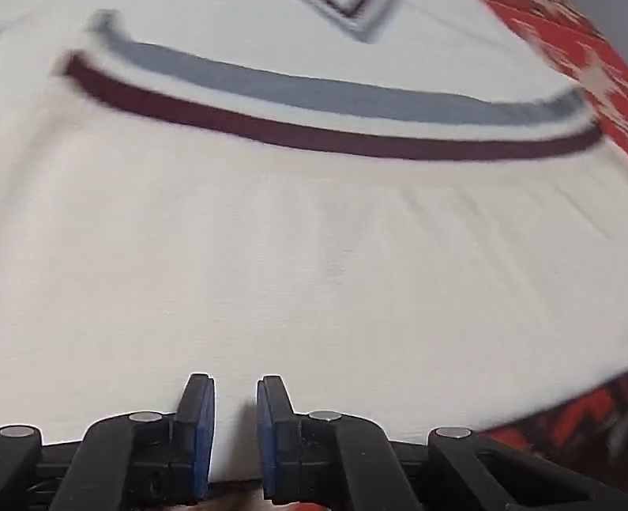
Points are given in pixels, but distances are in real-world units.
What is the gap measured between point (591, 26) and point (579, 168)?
0.389 metres

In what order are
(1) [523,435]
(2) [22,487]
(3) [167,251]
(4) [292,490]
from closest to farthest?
(2) [22,487] → (4) [292,490] → (3) [167,251] → (1) [523,435]

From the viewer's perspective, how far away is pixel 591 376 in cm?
25.1

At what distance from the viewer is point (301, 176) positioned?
23.8cm

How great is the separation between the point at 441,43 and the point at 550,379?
0.768 feet

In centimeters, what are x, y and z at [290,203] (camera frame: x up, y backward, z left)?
(2.0, -22.7, 0.9)

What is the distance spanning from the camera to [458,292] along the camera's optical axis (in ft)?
0.793

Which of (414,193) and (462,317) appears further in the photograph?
(414,193)

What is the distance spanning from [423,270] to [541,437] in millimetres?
91

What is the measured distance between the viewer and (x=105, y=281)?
0.174 meters

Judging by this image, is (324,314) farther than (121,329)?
Yes

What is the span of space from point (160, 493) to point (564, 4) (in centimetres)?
72.1

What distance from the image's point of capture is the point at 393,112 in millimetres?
294

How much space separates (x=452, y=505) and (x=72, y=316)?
0.410 feet

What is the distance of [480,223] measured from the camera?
0.274 m

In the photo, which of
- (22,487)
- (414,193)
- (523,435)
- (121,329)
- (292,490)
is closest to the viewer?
(22,487)

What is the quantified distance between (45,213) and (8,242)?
17 mm

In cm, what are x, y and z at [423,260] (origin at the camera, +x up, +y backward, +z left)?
(-0.2, -24.2, -4.6)

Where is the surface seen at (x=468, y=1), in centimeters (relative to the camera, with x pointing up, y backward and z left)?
(21.1, -45.1, -13.4)

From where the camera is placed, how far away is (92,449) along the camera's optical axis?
84 mm

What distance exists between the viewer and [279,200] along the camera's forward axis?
22.5 cm

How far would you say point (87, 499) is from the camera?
0.070 m

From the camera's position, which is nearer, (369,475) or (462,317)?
(369,475)
